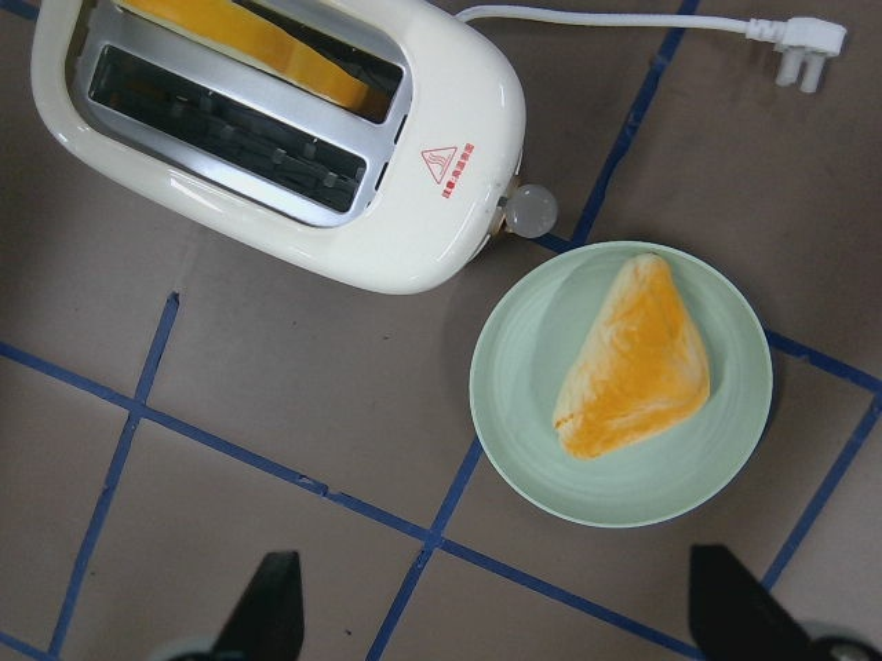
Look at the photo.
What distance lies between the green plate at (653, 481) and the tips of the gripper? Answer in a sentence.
Measured from the fingertips, the green plate at (653, 481) is 322 millimetres away.
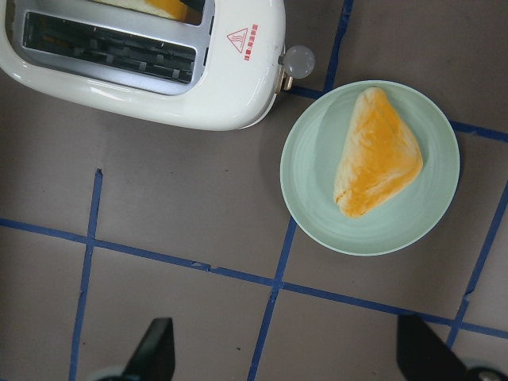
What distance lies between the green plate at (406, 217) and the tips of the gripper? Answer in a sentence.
Measured from the fingertips, the green plate at (406, 217) is 321 millimetres away.
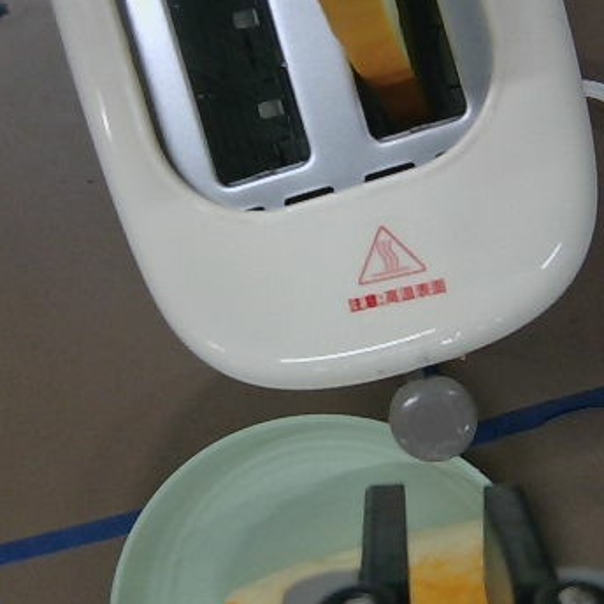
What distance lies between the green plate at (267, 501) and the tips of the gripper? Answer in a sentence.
Measured from the fingertips, the green plate at (267, 501) is 224 millimetres away.
